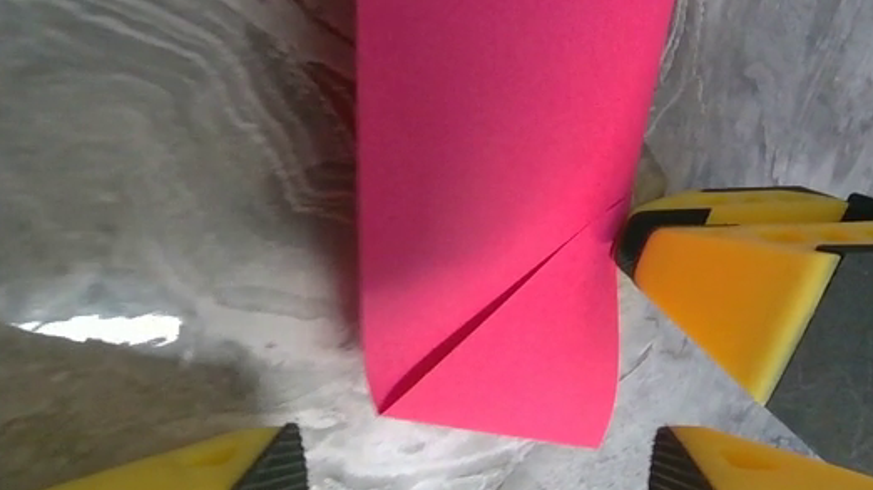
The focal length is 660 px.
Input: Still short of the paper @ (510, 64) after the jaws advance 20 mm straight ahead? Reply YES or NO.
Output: YES
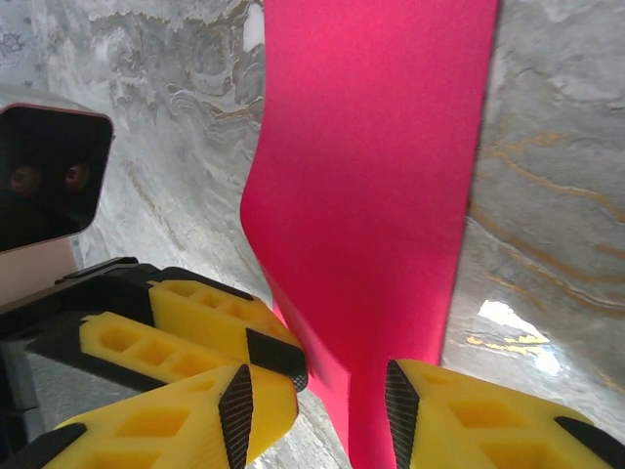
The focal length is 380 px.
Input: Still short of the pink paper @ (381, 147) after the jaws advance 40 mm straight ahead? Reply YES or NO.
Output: YES
